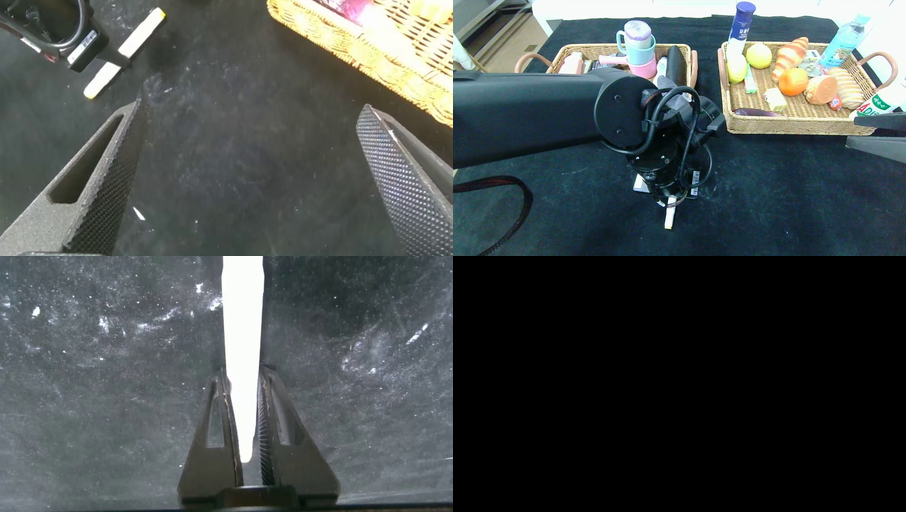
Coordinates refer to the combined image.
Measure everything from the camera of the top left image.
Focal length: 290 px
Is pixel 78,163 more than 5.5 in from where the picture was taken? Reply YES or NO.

NO

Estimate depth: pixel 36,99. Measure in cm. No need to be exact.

Maybe 45 cm.

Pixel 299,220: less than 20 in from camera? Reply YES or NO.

YES

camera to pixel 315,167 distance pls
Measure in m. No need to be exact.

0.28 m.

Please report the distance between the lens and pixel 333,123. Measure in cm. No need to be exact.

Pixel 333,123 sits about 28 cm away.

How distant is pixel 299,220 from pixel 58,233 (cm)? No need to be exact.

It comes to 24 cm.

